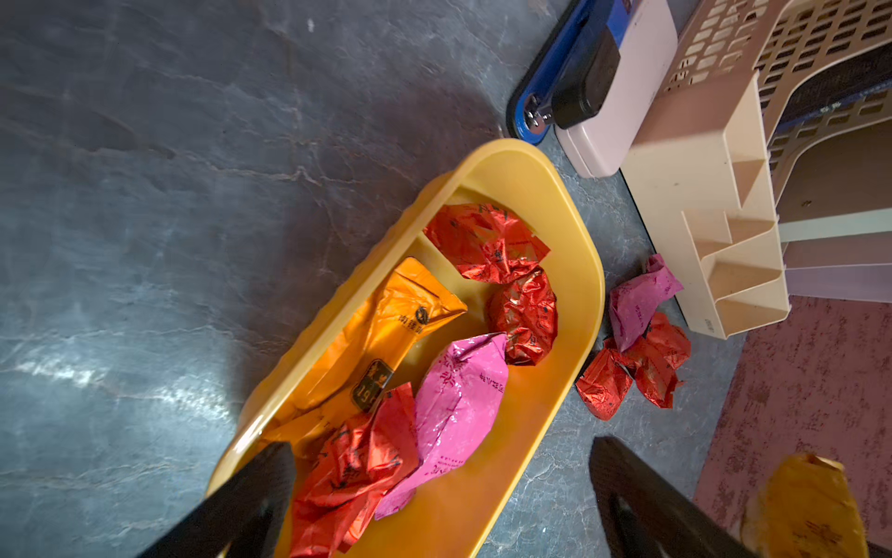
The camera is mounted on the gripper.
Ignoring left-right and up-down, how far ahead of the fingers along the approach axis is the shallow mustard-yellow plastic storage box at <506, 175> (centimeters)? 14.7 centimeters
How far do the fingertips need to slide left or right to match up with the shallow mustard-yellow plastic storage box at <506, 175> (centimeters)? 4.2 centimeters right
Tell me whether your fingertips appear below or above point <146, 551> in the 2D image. above
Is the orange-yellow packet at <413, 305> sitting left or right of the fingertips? left
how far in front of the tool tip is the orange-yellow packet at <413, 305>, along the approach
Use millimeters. 92 millimeters
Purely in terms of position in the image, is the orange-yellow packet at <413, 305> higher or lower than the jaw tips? higher
